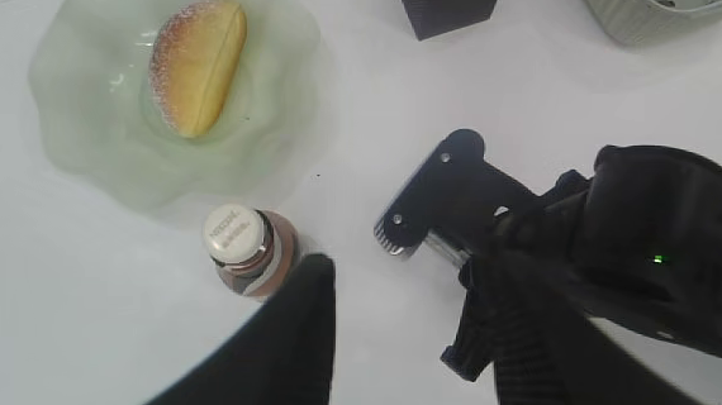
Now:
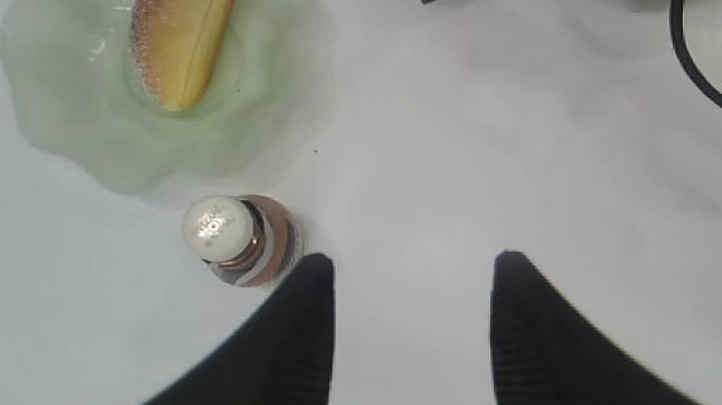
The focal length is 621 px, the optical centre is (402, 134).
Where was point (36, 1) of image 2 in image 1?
[65, 36]
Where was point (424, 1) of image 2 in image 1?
[420, 39]
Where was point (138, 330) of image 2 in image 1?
[149, 343]
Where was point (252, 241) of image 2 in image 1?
[262, 248]
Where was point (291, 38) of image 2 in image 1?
[298, 70]
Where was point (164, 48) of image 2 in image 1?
[181, 78]
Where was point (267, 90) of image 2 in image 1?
[275, 118]
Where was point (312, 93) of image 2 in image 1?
[315, 121]
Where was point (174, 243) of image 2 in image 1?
[184, 261]
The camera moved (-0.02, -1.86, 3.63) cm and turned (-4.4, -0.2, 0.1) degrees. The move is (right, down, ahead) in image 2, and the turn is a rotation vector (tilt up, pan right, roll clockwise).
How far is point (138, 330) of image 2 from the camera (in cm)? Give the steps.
Same point in image 1: (149, 343)
Lens distortion: small
With the camera's turn undone = (149, 343) rotated by (4.4, 0.2, -0.1) degrees = (157, 291)
Disparity in y = 291 - 330 = -39 px
Pixels from centre = 291 - 134 = 157 px
Depth = (focal length · move down - pixels from centre · move ahead) / disparity = (621 · (-1.86) - 157 · 3.63) / (-39) = (-1155.06 - 569.91) / (-39) = -1724.97 / (-39) = 44.2 cm
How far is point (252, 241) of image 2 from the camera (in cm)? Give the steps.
Same point in image 1: (262, 248)
Lens distortion: small
With the camera's turn undone = (262, 248) rotated by (4.4, 0.2, -0.1) degrees = (266, 199)
Disparity in y = 199 - 241 = -42 px
Pixels from centre = 199 - 134 = 65 px
Depth = (focal length · move down - pixels from centre · move ahead) / disparity = (621 · (-1.86) - 65 · 3.63) / (-42) = (-1155.06 - 235.95) / (-42) = -1391.01 / (-42) = 33.1 cm
